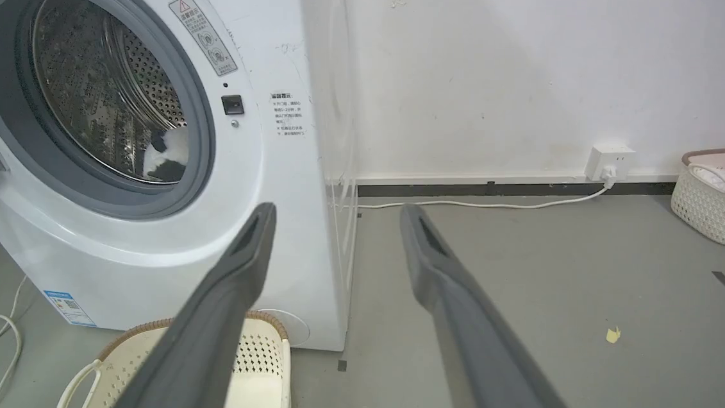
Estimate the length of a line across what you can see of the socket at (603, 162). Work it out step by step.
Real size ≈ 11.3 cm
Edges: (588, 162), (633, 163)
Size in pixels = √((633 − 588)² + (163 − 162)²) = 45 px
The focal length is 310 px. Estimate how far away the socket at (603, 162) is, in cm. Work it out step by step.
Depth = focal length × real size ÷ size in pixels = 310 × 11.3 ÷ 45 = 77.8 cm
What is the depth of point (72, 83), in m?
0.53
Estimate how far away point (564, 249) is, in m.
0.75
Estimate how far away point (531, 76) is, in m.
0.76
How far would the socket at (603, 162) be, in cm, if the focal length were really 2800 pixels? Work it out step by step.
Depth = focal length × real size ÷ size in pixels = 2800 × 11.3 ÷ 45 = 703.1 cm
